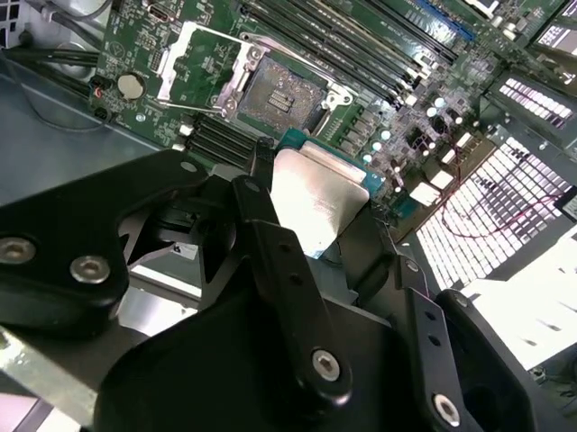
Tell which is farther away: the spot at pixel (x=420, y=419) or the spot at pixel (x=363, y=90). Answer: spot at pixel (x=363, y=90)
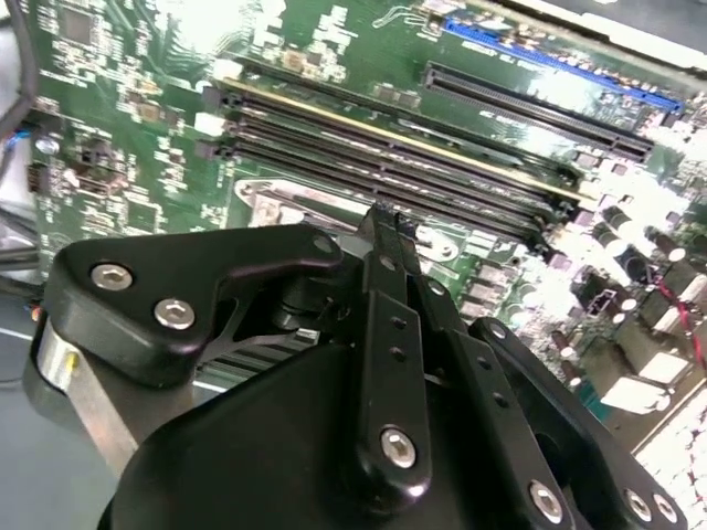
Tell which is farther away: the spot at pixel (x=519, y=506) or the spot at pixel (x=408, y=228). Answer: spot at pixel (x=408, y=228)
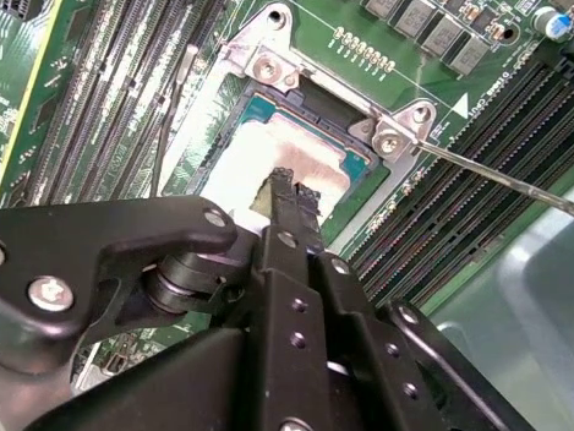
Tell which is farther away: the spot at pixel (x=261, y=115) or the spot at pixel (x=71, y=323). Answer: spot at pixel (x=261, y=115)
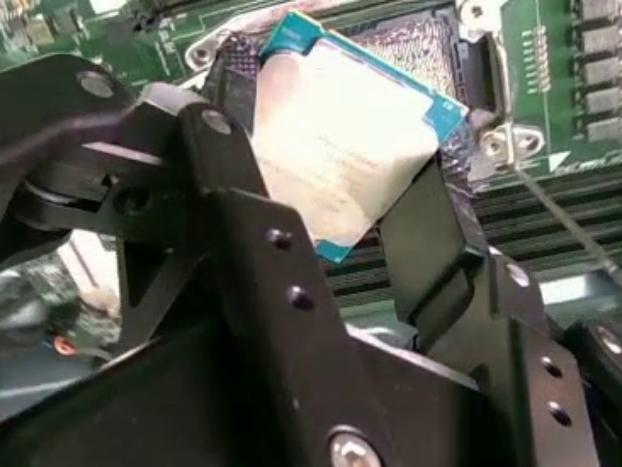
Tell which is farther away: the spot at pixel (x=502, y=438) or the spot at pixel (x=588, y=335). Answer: spot at pixel (x=588, y=335)
